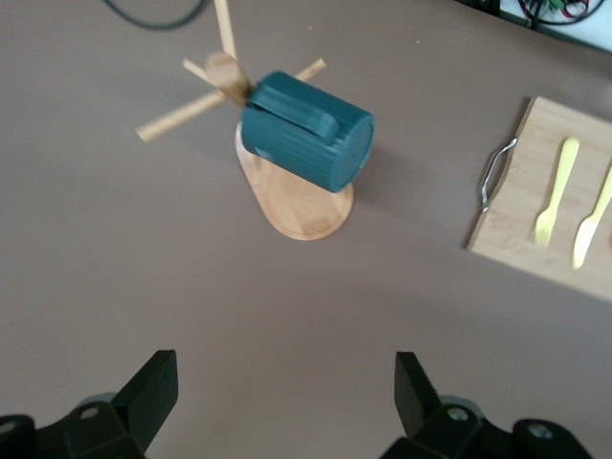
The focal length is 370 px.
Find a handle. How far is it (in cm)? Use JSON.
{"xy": [572, 143], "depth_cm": 52.4}
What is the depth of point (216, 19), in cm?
52.6
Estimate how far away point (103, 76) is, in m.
0.539
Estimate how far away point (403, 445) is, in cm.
8.5
